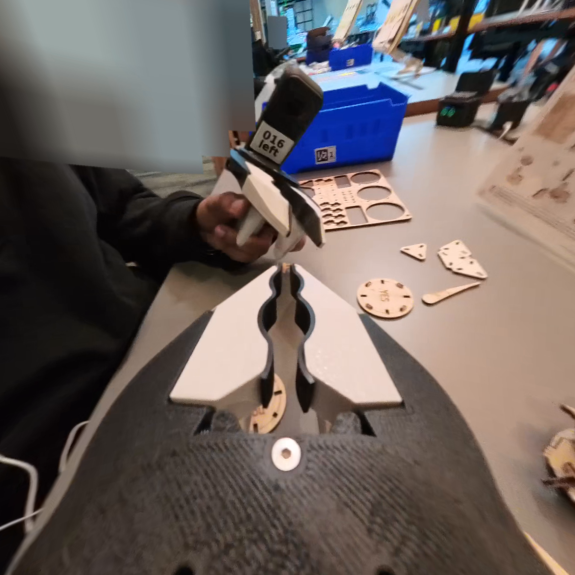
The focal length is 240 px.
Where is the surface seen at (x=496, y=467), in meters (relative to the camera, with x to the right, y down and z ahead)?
(0.125, 0.107, 0.144)

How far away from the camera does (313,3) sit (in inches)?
172.02

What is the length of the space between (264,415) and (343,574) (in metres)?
0.155

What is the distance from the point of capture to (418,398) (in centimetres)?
6.5

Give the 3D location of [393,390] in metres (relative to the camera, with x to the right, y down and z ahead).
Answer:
(0.029, 0.028, 0.067)

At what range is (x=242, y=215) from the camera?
0.703ft

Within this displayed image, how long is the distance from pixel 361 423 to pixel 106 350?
9.82 inches

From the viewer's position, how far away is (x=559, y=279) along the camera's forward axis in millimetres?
230

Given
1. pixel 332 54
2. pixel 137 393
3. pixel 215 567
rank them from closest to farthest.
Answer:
pixel 215 567, pixel 137 393, pixel 332 54

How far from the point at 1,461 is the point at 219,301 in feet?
0.609

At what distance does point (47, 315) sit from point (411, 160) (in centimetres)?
58.0

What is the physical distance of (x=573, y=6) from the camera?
1515mm

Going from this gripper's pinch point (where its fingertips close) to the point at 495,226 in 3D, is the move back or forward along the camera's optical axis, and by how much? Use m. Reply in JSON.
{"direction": "forward", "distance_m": 0.145}

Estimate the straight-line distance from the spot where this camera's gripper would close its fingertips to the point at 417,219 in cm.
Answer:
26.5

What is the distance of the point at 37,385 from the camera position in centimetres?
18.3

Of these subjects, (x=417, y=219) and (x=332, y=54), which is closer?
(x=417, y=219)

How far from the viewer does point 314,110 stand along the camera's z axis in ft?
0.770

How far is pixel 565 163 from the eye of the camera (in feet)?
0.798

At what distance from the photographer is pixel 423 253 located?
278mm

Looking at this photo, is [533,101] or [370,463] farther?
[533,101]

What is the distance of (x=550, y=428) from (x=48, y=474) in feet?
1.143

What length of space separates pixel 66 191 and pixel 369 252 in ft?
1.028

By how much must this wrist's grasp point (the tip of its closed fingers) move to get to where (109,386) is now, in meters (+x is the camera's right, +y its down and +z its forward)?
(-0.161, 0.104, 0.065)

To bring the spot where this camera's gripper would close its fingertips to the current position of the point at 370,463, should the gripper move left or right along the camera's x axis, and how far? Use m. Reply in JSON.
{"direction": "right", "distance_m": 0.017}

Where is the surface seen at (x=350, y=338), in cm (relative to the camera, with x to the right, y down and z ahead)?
(2.2, 1.8, 8.3)

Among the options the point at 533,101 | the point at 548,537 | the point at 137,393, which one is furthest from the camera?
the point at 533,101

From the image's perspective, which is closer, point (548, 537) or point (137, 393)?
point (137, 393)
